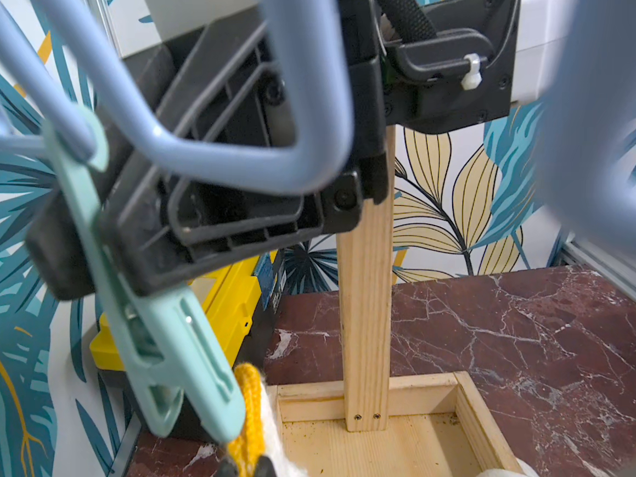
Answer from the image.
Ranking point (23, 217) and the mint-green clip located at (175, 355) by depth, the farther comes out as point (23, 217).
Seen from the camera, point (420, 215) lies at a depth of 73 centimeters.
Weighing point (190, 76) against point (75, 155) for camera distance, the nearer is point (75, 155).
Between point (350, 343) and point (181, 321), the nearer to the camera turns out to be point (181, 321).
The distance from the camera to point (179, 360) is 7 centimeters.
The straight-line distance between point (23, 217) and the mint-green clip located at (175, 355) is 40 centimeters.
